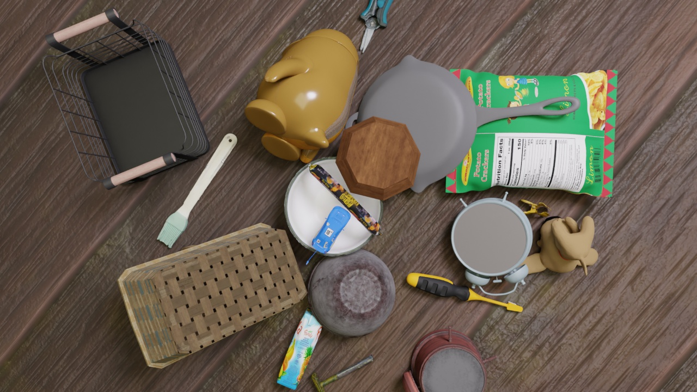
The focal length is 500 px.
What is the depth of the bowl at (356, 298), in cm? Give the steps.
Opposite edges: (308, 293), (395, 293)
Actual size parallel to the image plane ≈ 13.7 cm
Size in pixels = 395 − 308 = 87 px
Distance = focal length × actual size / size in pixels = 500 × 13.7 / 87 = 78.7 cm
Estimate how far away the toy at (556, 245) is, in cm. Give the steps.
Opposite edges: (523, 261), (596, 260)
Actual size parallel to the image plane ≈ 11.4 cm
Size in pixels = √((596 − 523)² + (261 − 260)²) = 73 px
Distance = focal length × actual size / size in pixels = 500 × 11.4 / 73 = 78.1 cm
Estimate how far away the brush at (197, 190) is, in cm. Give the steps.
Opposite edges: (236, 136), (162, 243)
Actual size parallel to the image plane ≈ 21.7 cm
Size in pixels = √((236 − 162)² + (243 − 136)²) = 130 px
Distance = focal length × actual size / size in pixels = 500 × 21.7 / 130 = 83.5 cm
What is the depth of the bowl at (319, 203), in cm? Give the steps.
Opposite edges: (293, 177), (364, 245)
Actual size parallel to the image plane ≈ 15.9 cm
Size in pixels = √((364 − 293)² + (245 − 177)²) = 98 px
Distance = focal length × actual size / size in pixels = 500 × 15.9 / 98 = 81.1 cm
